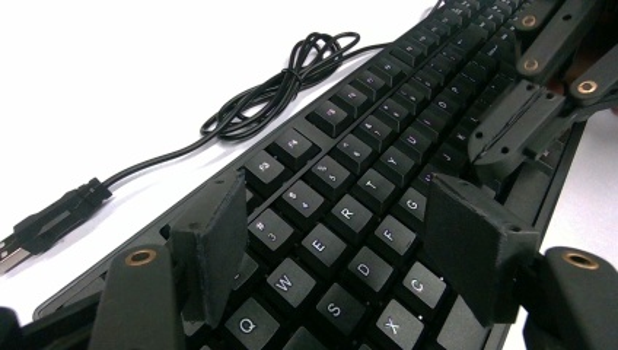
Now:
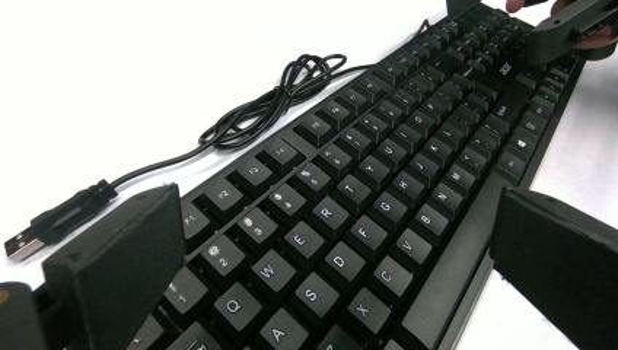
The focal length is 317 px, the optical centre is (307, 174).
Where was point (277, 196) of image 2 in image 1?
[291, 194]
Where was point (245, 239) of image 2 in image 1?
[258, 247]
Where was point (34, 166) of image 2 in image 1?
[17, 163]
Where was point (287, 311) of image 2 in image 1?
[310, 331]
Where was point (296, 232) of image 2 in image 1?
[315, 236]
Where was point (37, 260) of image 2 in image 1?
[23, 270]
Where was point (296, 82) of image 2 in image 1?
[305, 64]
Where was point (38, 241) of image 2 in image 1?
[23, 250]
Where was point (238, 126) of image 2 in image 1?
[243, 113]
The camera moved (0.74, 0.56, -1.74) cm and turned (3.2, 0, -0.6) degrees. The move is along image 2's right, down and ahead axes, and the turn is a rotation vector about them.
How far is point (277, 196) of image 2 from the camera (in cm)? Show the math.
In image 1: (291, 194)
Lens distortion: small
With the camera's turn undone = (291, 194) rotated by (-3.2, 0, 0.6) degrees = (291, 212)
Disparity in y = 212 - 196 = 16 px
Pixels from centre = 212 - 174 = 38 px
Depth = (focal length · move down - pixels from centre · move ahead) / disparity = (317 · 0.56 - 38 · (-1.74)) / 16 = (177.52 - (-66.12)) / 16 = 243.64 / 16 = 15.2 cm
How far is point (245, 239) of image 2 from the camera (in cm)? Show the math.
In image 1: (258, 247)
Lens distortion: small
With the camera's turn undone = (258, 247) rotated by (-3.2, 0, 0.6) degrees = (256, 265)
Disparity in y = 265 - 239 = 26 px
Pixels from centre = 265 - 174 = 91 px
Depth = (focal length · move down - pixels from centre · move ahead) / disparity = (317 · 0.56 - 91 · (-1.74)) / 26 = (177.52 - (-158.34)) / 26 = 335.86 / 26 = 12.9 cm
